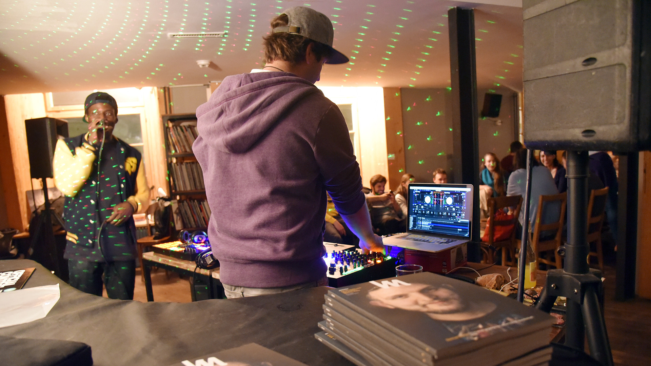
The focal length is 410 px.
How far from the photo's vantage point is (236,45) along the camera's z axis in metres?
3.76

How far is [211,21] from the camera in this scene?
3061 mm

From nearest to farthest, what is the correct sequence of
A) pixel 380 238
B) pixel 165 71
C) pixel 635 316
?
1. pixel 380 238
2. pixel 635 316
3. pixel 165 71

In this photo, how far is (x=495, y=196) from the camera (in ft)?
16.5

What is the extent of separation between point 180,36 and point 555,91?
10.5ft

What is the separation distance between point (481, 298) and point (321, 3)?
2577 millimetres

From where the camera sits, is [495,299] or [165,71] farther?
[165,71]

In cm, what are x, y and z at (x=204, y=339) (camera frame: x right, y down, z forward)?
(-21, 27, 71)

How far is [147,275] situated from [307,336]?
7.02 feet

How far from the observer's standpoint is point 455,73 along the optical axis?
116 inches

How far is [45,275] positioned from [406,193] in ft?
13.9

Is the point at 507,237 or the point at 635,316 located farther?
the point at 507,237

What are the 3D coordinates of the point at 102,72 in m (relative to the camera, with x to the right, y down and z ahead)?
(-2.39, -1.18, 4.42)

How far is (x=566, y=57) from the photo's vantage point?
2.54ft

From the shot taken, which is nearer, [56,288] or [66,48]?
[56,288]

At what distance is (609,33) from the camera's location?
2.25ft

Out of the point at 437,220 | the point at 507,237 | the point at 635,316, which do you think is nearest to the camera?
the point at 437,220

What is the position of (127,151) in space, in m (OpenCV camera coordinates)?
(-1.04, -0.16, 2.17)

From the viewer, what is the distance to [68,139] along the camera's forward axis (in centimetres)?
221

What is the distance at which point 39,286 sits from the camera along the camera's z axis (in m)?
1.14

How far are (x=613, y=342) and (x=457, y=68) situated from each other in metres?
2.08

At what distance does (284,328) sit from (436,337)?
0.35 meters

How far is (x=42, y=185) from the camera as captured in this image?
405 centimetres
